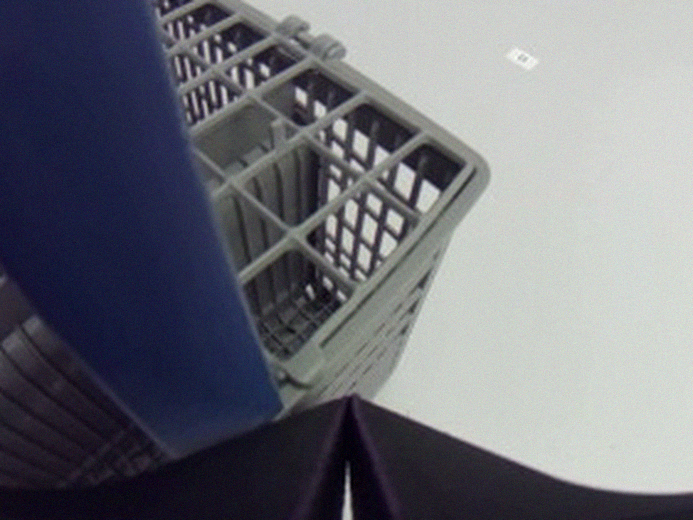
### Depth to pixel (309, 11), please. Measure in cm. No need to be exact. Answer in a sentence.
The photo places pixel (309, 11) at a depth of 34 centimetres.

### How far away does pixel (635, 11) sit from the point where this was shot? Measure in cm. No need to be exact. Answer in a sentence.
The distance from the camera to pixel (635, 11) is 38 centimetres.

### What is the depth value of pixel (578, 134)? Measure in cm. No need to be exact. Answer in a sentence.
The z-distance from the camera to pixel (578, 134) is 29 centimetres.

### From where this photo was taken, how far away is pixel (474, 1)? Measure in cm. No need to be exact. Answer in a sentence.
The distance from the camera to pixel (474, 1) is 36 centimetres.

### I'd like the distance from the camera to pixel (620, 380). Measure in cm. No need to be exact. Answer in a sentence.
Along the camera's viewing axis, pixel (620, 380) is 22 centimetres out.

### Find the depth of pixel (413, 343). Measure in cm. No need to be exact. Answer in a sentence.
From where the picture was taken, pixel (413, 343) is about 22 centimetres away.

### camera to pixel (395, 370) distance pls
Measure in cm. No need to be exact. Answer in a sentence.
The camera sees pixel (395, 370) at a depth of 22 centimetres.

